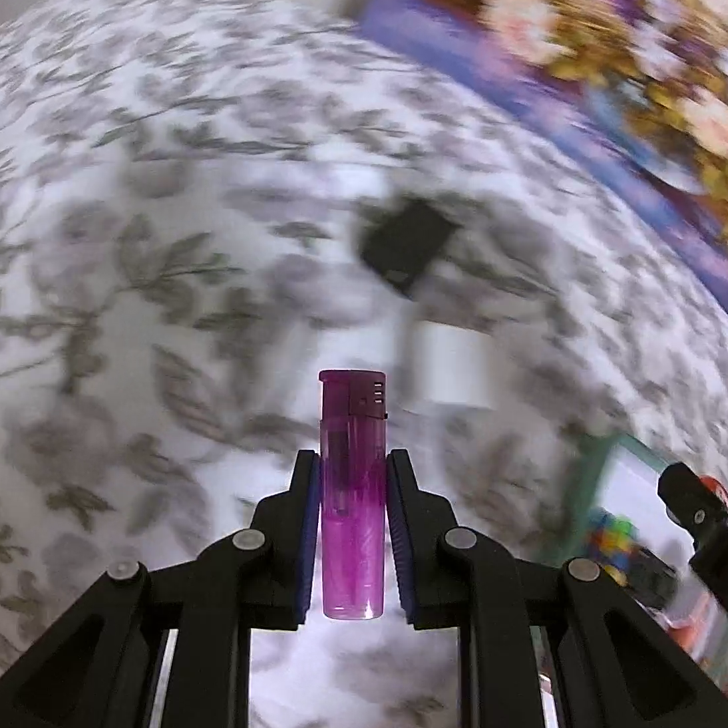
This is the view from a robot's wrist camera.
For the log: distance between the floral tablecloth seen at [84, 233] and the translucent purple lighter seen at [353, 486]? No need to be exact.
Approximately 8 inches.
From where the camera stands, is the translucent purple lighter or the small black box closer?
The translucent purple lighter.
